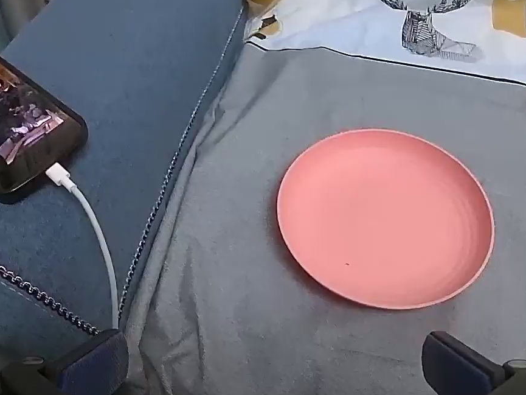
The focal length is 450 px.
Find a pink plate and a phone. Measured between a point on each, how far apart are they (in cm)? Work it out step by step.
Pink plate: pixel (382, 215), depth ≈ 41.7 cm
Phone: pixel (1, 121), depth ≈ 27.0 cm
Gap in the image plane ≈ 29.9 cm
Depth gap = 41.7 − 27.0 = 14.7 cm
Straight-line distance = √(gap in the image plane² + depth gap²) = √(29.9² + 14.7²) = 33.3 cm
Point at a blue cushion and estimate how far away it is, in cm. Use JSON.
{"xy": [139, 44], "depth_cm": 37.6}
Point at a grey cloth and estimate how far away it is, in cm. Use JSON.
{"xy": [261, 366], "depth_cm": 33.9}
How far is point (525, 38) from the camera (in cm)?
59.1
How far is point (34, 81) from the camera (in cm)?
30.8
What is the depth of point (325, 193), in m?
0.430
